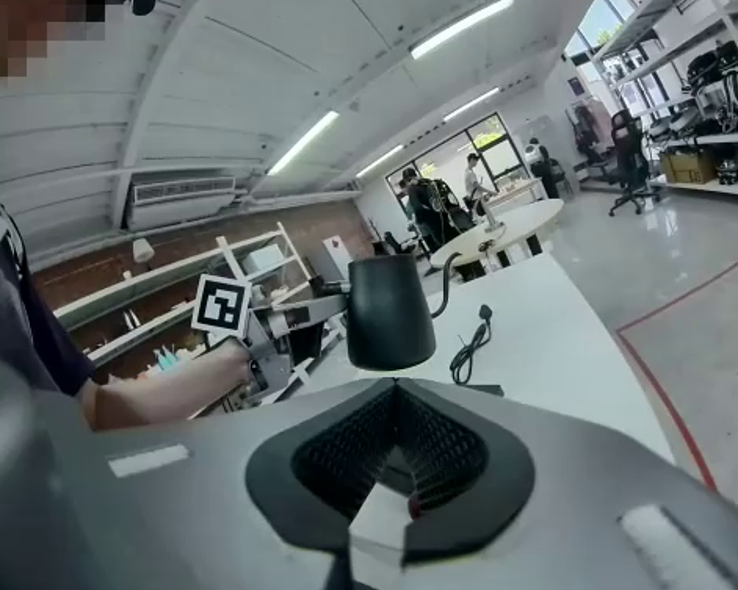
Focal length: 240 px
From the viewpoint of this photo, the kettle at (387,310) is 12 in away.
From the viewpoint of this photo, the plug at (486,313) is 21 in away.
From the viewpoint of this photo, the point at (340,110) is 95 in away.
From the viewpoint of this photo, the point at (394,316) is 12 in away.
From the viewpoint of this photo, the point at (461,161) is 177 in away.
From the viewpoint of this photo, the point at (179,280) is 102 in away.
